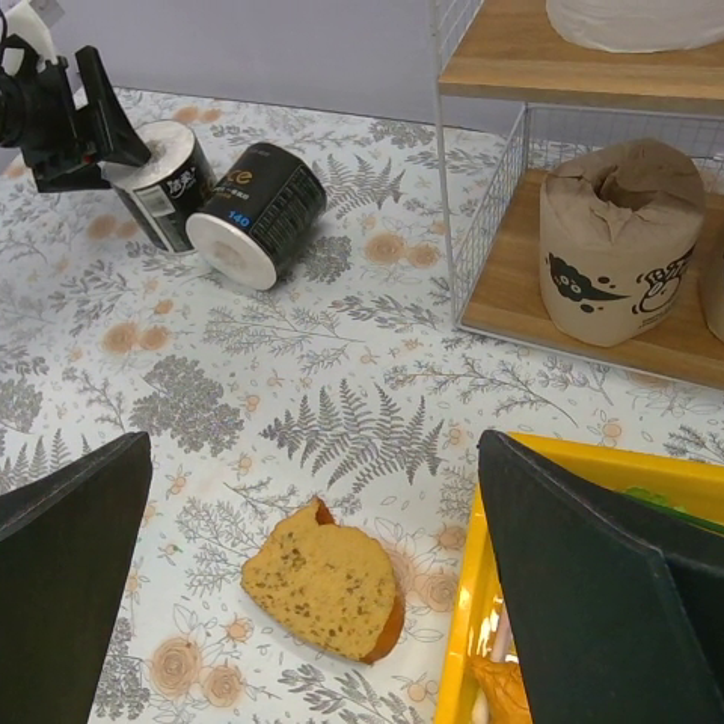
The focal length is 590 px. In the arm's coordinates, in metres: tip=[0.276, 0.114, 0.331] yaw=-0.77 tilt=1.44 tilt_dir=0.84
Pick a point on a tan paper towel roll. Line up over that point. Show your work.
Tan paper towel roll: pixel (622, 207)
Where the gripper would land: (431, 634)
Gap right in the picture ≈ 0.166 m
Gap up in the picture ≈ 0.249 m
Picture right, in the arm's axes = (cos(yaw), sin(yaw)) = (cos(-0.77), sin(-0.77)) = (0.718, -0.696)
Picture up, in the arm's axes = (-sin(yaw), cos(yaw)) = (0.696, 0.718)
Move = gap right * picture right + gap up * picture up = 0.166 * (0.718, -0.696) + 0.249 * (0.696, 0.718) = (0.292, 0.063) m
Goal = tip + move = (0.276, 0.114) + (0.292, 0.063) = (0.568, 0.177) m
Length of the move = sqrt(0.292^2 + 0.063^2) = 0.299 m
Lined up already (within 0.02 m)? 0.299 >= 0.02, so no
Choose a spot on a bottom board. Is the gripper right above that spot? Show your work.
Bottom board: pixel (682, 350)
Where the gripper would land: (431, 634)
Gap right in the picture ≈ 0.211 m
Gap up in the picture ≈ 0.191 m
Picture right, in the arm's axes = (cos(yaw), sin(yaw)) = (cos(-0.77), sin(-0.77)) = (0.718, -0.696)
Picture up, in the arm's axes = (-sin(yaw), cos(yaw)) = (0.696, 0.718)
Move = gap right * picture right + gap up * picture up = 0.211 * (0.718, -0.696) + 0.191 * (0.696, 0.718) = (0.284, -0.010) m
Goal = tip + move = (0.276, 0.114) + (0.284, -0.010) = (0.560, 0.104) m
Length of the move = sqrt(0.284^2 + (-0.010)^2) = 0.284 m
Lined up (within 0.02 m)? 0.284 >= 0.02, so no
